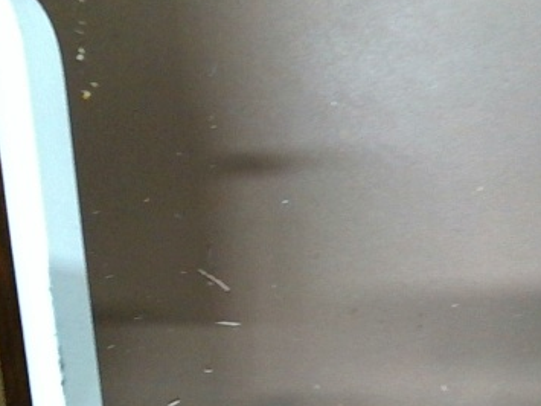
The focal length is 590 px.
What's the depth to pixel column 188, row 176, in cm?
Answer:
about 27.1 cm
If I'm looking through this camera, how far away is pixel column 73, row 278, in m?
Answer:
about 0.120 m
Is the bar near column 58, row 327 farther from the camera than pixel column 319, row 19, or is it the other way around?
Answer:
pixel column 319, row 19
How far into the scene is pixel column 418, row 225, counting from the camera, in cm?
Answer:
about 24.2 cm
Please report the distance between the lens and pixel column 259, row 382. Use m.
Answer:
about 0.268 m
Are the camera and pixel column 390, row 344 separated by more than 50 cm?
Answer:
no
